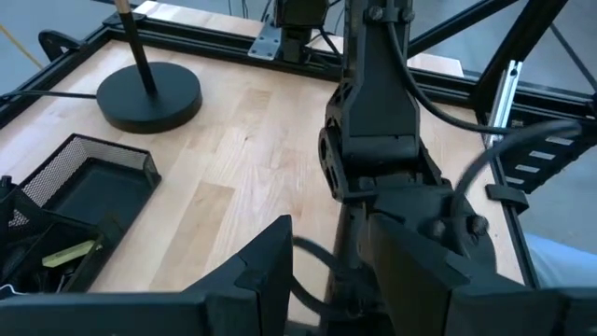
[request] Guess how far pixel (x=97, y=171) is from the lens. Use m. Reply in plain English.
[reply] It's 0.394 m away.
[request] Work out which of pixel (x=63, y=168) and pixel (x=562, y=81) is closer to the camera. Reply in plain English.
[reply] The closer one is pixel (x=63, y=168).
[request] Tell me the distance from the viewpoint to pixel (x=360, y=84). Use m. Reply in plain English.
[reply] Roughly 0.204 m from the viewpoint.
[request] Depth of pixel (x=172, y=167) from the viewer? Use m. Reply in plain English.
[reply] That's 0.415 m.
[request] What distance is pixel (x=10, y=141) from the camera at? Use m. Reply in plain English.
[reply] Around 0.413 m.
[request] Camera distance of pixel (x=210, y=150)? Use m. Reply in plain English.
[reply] 0.440 m, roughly.
